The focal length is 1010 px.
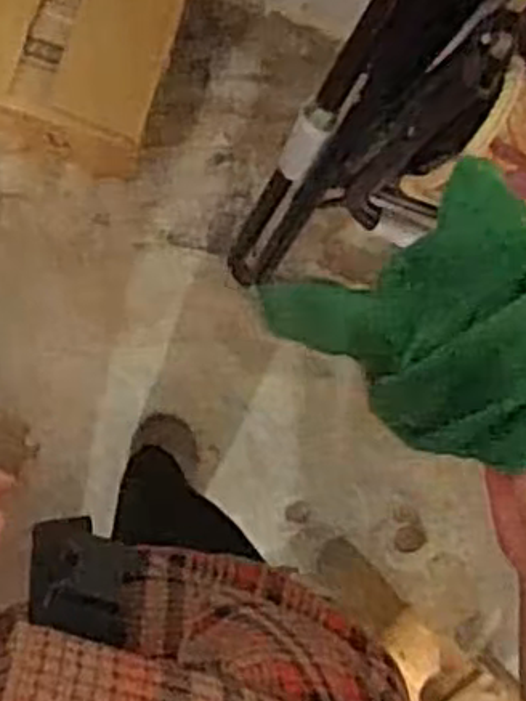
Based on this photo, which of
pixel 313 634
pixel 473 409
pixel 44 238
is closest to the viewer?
pixel 473 409

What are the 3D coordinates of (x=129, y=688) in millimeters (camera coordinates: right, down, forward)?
(-43, 108, 325)

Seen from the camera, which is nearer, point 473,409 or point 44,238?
point 473,409

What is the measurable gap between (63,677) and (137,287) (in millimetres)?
1040

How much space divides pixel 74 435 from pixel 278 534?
0.31 metres

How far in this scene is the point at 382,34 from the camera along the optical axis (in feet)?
2.77

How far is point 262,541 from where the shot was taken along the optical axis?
4.508 ft

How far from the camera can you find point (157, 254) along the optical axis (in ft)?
4.37

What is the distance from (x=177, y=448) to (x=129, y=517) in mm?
111

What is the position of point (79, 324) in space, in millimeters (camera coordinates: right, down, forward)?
(-243, -34, 1323)

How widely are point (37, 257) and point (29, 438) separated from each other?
0.780ft

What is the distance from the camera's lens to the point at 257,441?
1360 millimetres

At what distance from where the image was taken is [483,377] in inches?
17.01

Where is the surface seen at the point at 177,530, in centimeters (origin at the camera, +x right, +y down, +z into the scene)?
(-11.4, 23.6, 133.1)

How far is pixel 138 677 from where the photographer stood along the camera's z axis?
1.082ft

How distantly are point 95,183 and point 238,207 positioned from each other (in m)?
0.19

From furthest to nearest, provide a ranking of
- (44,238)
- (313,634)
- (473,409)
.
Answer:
(44,238) > (313,634) > (473,409)

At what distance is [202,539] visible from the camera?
51.85 inches

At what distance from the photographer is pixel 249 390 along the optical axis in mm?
1350

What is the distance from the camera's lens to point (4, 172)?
1281 mm

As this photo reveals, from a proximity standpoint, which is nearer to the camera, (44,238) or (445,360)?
(445,360)

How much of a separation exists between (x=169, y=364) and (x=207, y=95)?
1.187 feet
